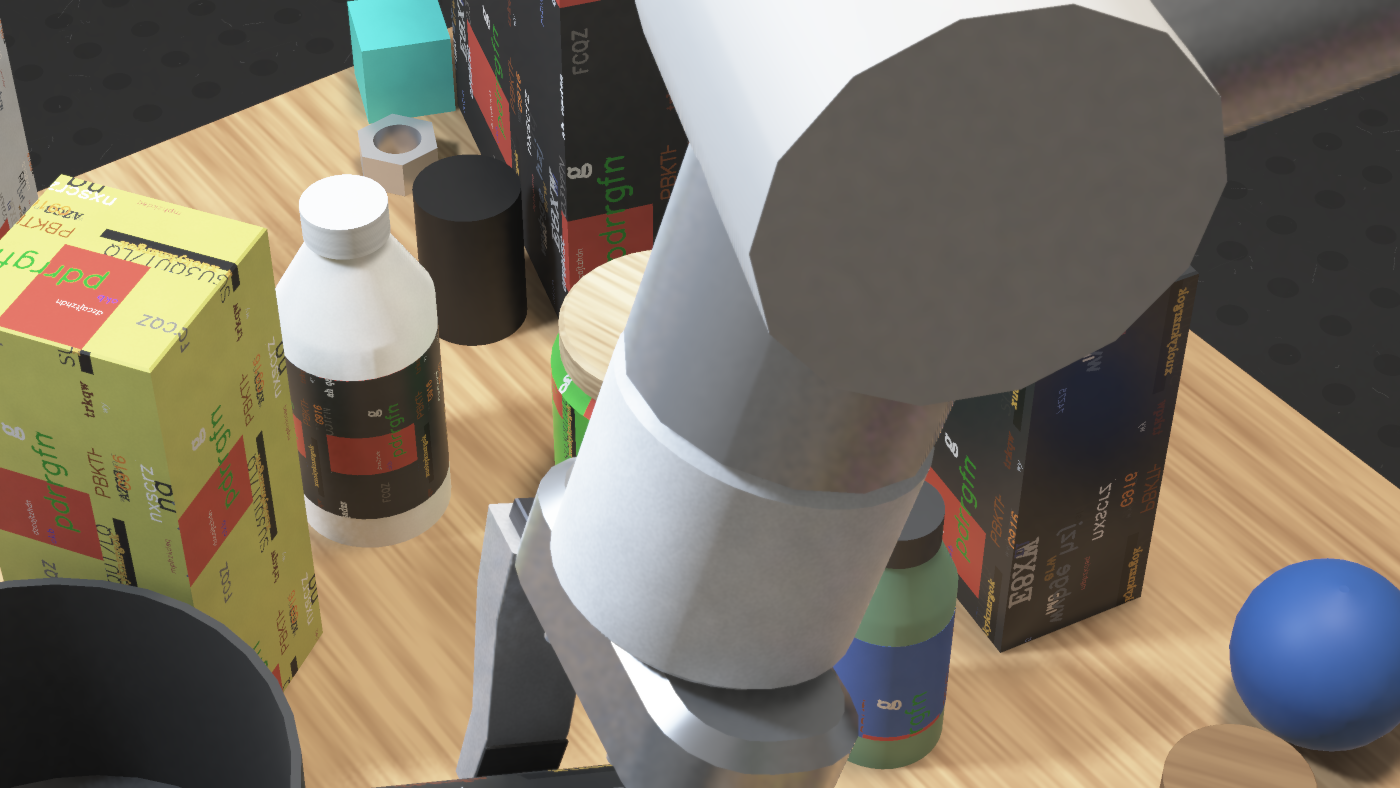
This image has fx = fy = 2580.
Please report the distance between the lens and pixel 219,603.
82.9 cm
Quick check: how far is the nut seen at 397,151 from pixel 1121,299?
72.9 cm
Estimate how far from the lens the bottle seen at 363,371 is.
89.1 cm
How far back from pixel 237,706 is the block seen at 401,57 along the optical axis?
30.9 cm
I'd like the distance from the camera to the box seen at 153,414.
75.5 cm
